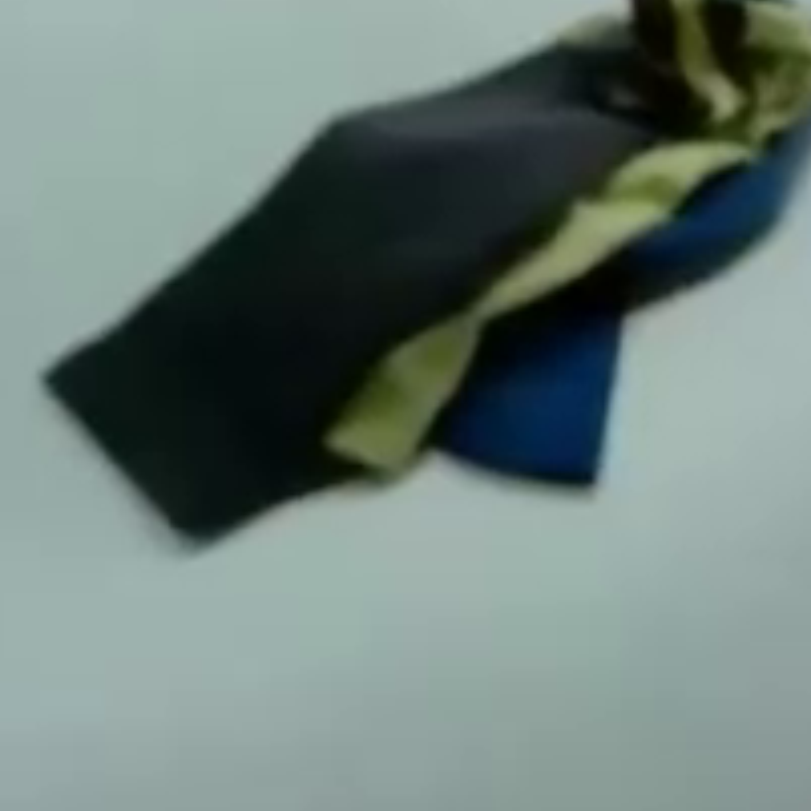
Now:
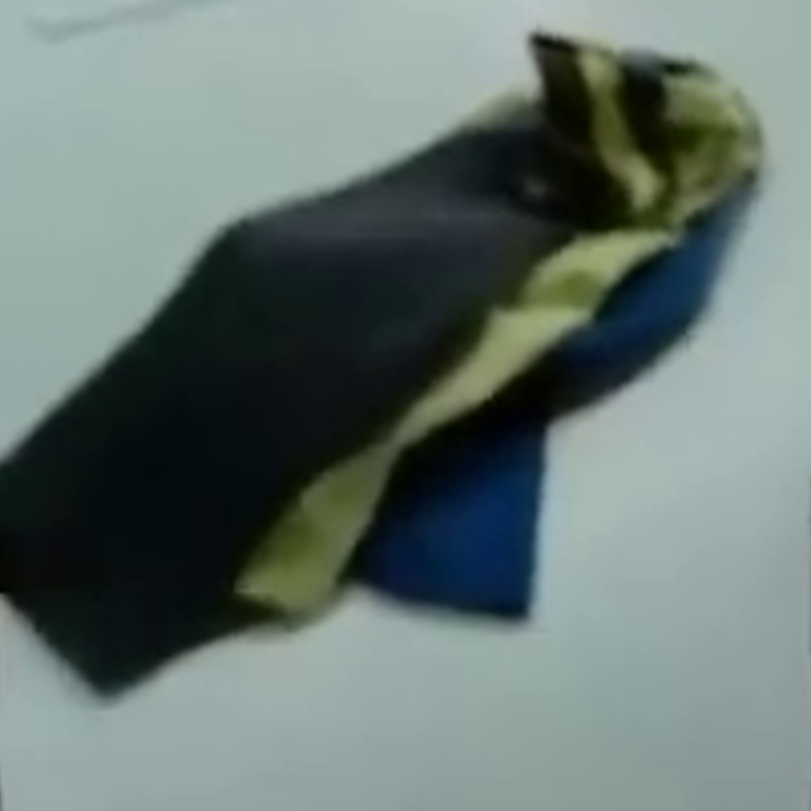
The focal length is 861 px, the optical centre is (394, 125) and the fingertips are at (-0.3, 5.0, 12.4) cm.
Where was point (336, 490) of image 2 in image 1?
[426, 352]
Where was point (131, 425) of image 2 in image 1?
[230, 298]
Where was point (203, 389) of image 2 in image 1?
[298, 266]
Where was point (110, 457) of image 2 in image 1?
[210, 327]
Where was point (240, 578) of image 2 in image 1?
[329, 431]
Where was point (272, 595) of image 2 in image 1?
[359, 450]
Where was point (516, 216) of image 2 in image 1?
[602, 120]
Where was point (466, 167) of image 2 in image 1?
[555, 77]
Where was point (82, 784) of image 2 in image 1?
[164, 626]
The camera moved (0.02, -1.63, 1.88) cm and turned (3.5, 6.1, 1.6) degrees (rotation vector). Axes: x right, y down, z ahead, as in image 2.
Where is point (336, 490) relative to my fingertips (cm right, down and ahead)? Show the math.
Same point in image 1: (426, 352)
Lens distortion: too large to triangulate
Estimated depth ≈ 21.6 cm
Right of the camera ≈ -1.6 cm
Down from the camera ≈ 9.8 cm
From the fingertips = (right, down, depth) − fingertips = (-1.6, 9.8, 21.6) − (-0.3, 5.0, 12.4) = (-1.3, 4.8, 9.2) cm
Would closing now pinch that exact spot? no
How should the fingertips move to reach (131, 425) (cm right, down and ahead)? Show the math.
Same point in image 1: (230, 298)
Lens distortion: too large to triangulate
Estimated depth ≈ 23.7 cm
Right of the camera ≈ -7.9 cm
Down from the camera ≈ 9.0 cm
From the fingertips = (right, down, depth) − fingertips = (-7.9, 9.0, 23.7) − (-0.3, 5.0, 12.4) = (-7.6, 4.0, 11.3) cm
Would closing now pinch that exact spot? no
